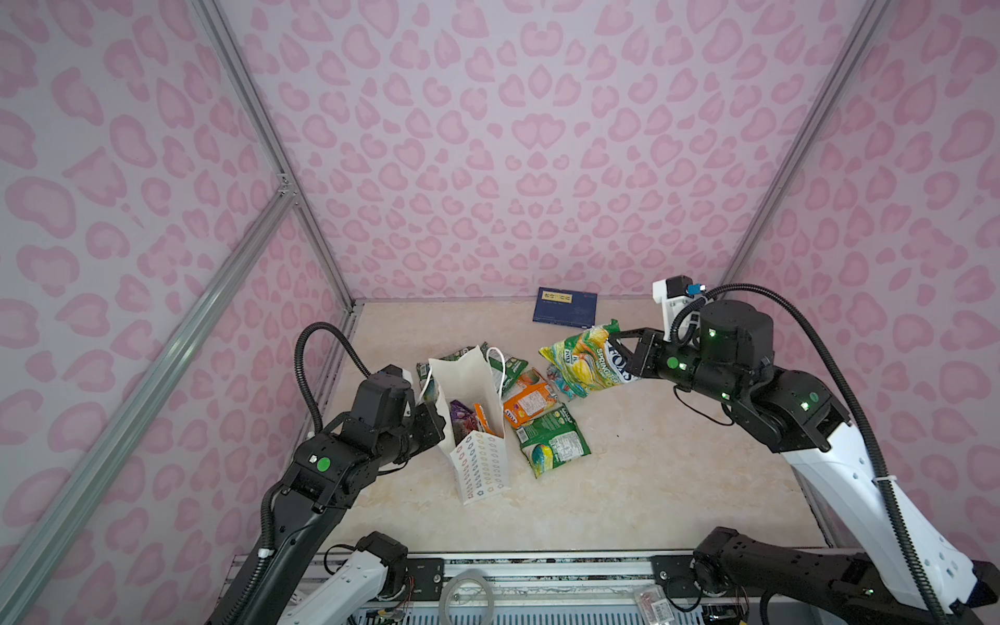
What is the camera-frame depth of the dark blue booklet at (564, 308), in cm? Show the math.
Opposite edges: (533, 303), (596, 312)
Actual size ≈ 19.0 cm
Apparent size = √((596 − 533)² + (312 − 303)²) = 64 px
Focal length ≈ 390 px
Distance from the camera = focal length × actual size / apparent size = 390 × 19.0 / 64 = 115.8 cm
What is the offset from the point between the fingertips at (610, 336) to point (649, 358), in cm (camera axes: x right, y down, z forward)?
2.7, 2.8, -10.2
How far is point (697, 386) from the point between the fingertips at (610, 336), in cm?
16.4
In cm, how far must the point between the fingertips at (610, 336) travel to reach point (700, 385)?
16.8
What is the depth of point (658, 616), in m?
0.688
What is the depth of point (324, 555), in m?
0.729
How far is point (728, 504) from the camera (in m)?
0.841
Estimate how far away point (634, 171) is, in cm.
95.9
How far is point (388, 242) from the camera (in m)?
1.099
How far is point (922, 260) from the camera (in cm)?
67.1
